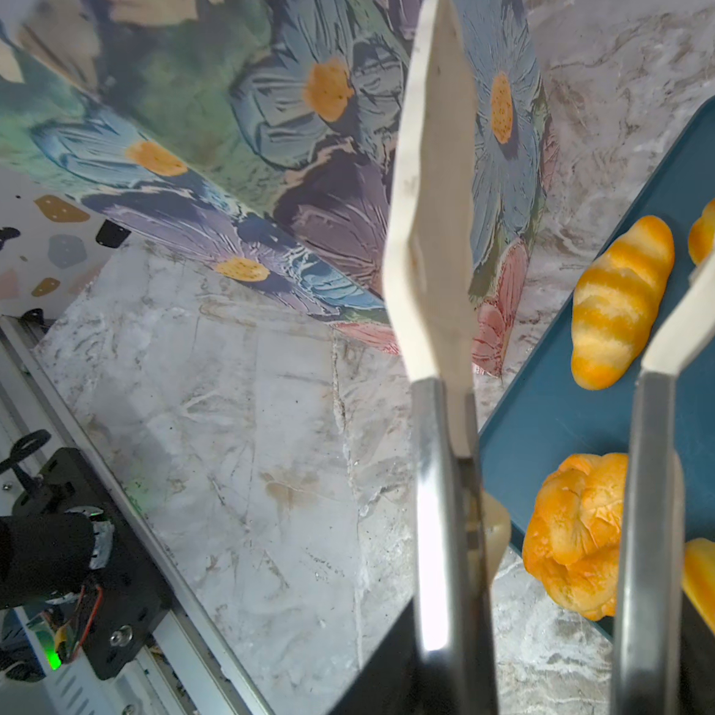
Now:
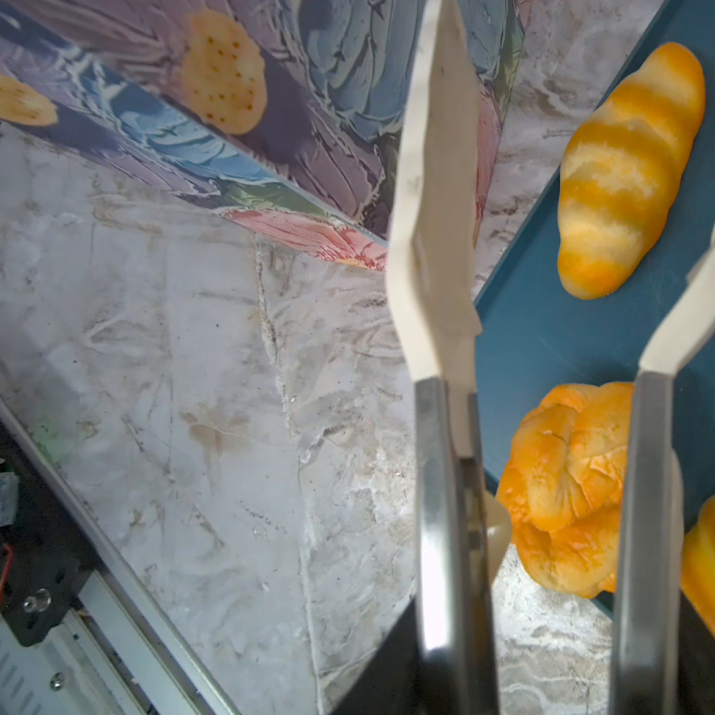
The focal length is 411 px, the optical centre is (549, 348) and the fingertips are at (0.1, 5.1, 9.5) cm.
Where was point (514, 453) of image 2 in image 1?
[539, 505]
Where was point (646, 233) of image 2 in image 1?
[634, 346]
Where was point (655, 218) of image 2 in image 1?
[640, 336]
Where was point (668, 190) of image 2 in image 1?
[649, 316]
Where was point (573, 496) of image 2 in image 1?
[583, 537]
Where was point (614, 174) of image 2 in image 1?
[611, 305]
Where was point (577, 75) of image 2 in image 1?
[584, 227]
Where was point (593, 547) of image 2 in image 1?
[598, 575]
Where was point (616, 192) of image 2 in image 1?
[613, 317]
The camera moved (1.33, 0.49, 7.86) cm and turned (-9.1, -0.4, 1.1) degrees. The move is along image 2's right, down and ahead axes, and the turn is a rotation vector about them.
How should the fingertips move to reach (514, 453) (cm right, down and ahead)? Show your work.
Match in image 1: (539, 505)
Lens distortion: small
Corrected for the turn = (539, 505) rotated by (9.1, 0.4, -1.1) degrees = (545, 434)
Disparity in x = 545 - 514 = 31 px
Pixels from centre = 545 - 549 = -4 px
Depth = (focal length · move right - pixels from centre · move ahead) / disparity = (411 · 1.33 - (-4) · 7.86) / 31 = (546.63 - (-31.44)) / 31 = 578.07 / 31 = 18.6 cm
Right of the camera ≈ -1.6 cm
Down from the camera ≈ 4.4 cm
Offset = (right, down, depth) - fingertips = (-1.6, 4.4, 18.6) - (0.1, 5.1, 9.5) = (-1.7, -0.7, 9.1) cm
Is that point where the fingertips would close? no
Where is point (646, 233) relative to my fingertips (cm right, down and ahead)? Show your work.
Match in image 1: (634, 346)
Lens distortion: small, but non-square pixels can throw off triangulation
Depth by eye ≈ 20.3 cm
Right of the camera ≈ 4.8 cm
Down from the camera ≈ -5.3 cm
Offset = (right, down, depth) - fingertips = (4.8, -5.3, 20.3) - (0.1, 5.1, 9.5) = (4.7, -10.4, 10.8) cm
Is that point where the fingertips would close? no
